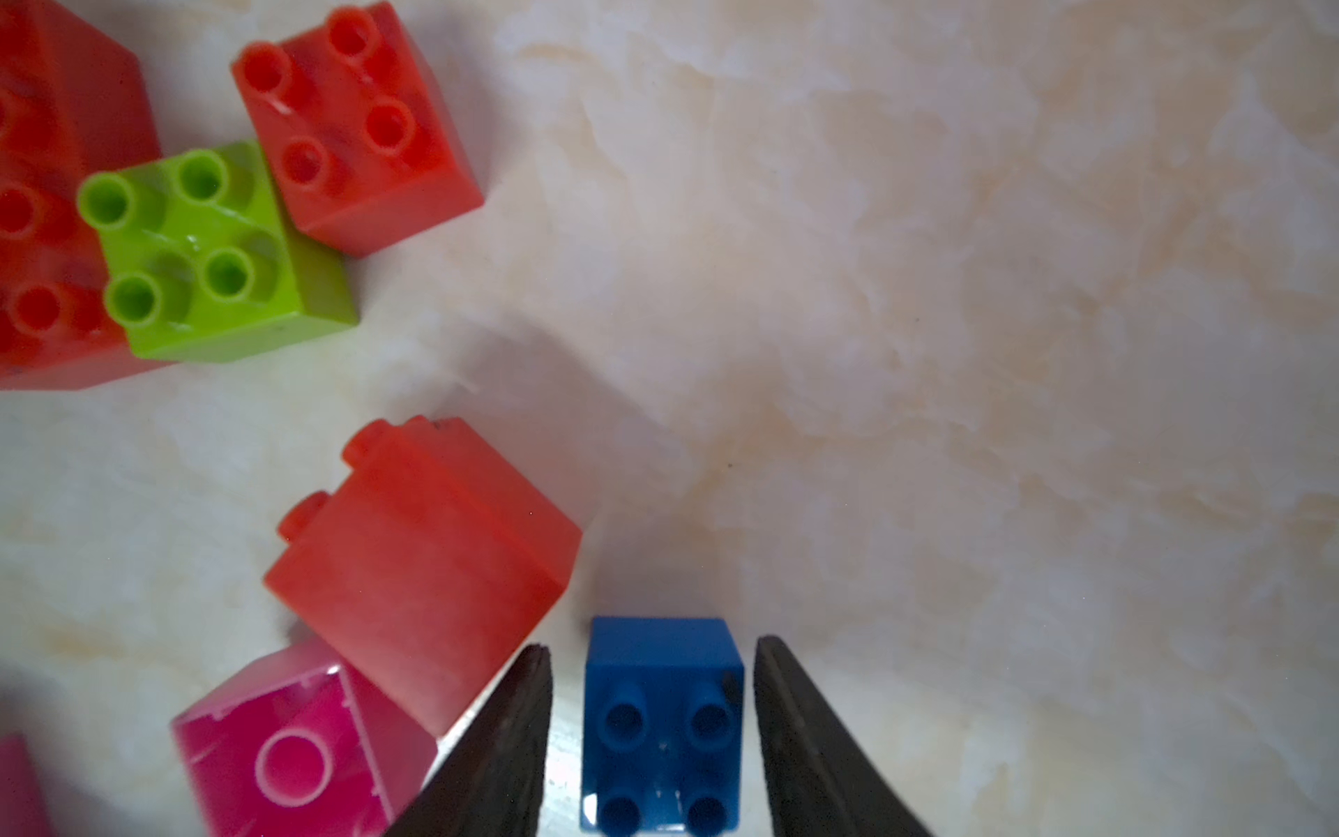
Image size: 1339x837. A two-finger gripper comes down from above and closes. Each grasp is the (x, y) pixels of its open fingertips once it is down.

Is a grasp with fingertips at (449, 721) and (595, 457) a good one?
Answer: Yes

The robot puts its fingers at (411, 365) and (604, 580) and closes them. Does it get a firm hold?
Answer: Yes

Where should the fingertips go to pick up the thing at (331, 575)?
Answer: [[345, 667], [560, 400]]

